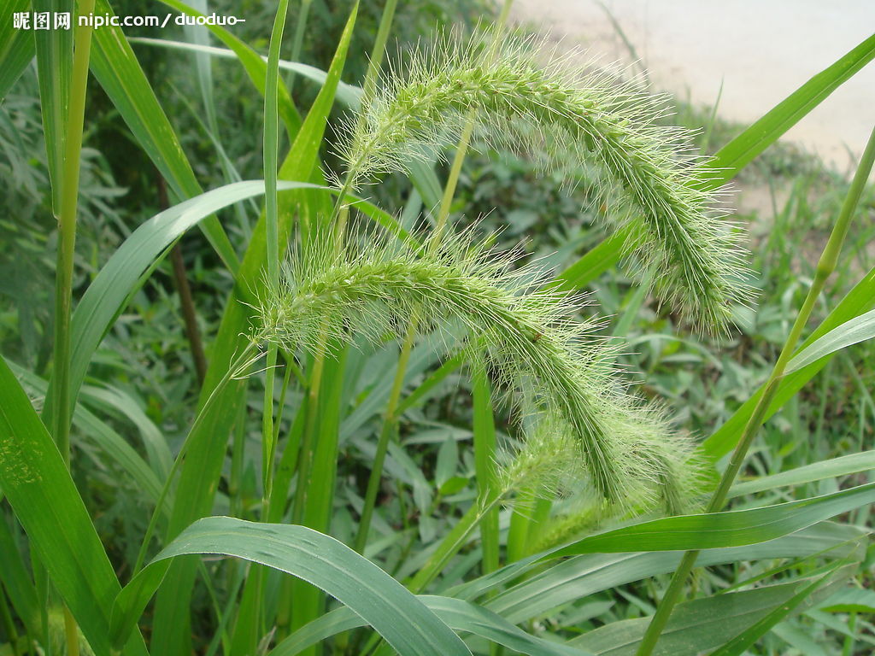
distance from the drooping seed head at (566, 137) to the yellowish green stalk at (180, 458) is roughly 0.126 m
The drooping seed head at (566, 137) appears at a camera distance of 0.290 m.
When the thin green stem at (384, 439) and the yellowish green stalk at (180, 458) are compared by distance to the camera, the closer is the yellowish green stalk.
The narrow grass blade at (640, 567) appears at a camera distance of 0.312 m.
